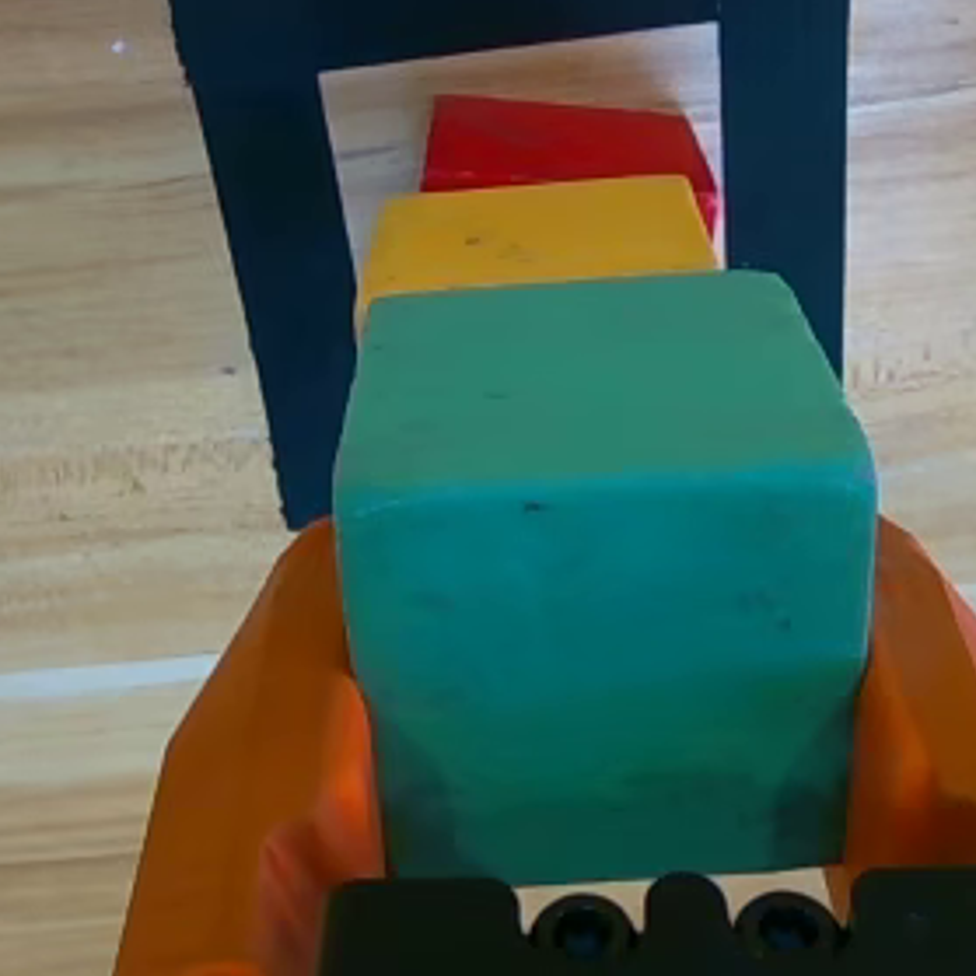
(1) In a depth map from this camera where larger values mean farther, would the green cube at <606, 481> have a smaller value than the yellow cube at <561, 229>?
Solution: Yes.
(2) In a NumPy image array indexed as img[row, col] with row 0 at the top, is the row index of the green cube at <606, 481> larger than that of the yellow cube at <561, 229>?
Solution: Yes.
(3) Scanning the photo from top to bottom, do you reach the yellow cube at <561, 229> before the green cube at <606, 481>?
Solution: Yes.
